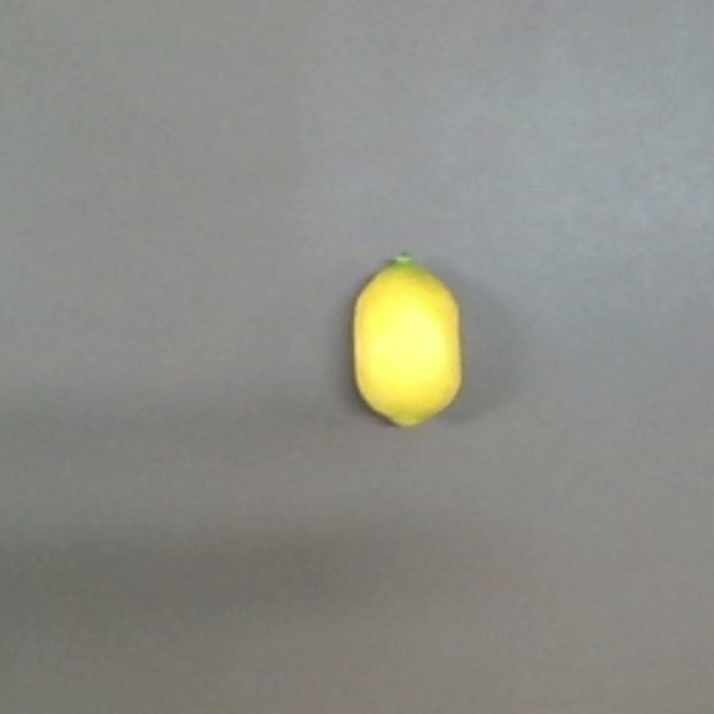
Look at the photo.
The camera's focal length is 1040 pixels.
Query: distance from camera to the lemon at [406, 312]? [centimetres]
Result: ~54.2 centimetres
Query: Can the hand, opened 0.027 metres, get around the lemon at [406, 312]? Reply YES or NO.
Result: NO
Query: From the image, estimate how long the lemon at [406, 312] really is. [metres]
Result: ~0.092 metres
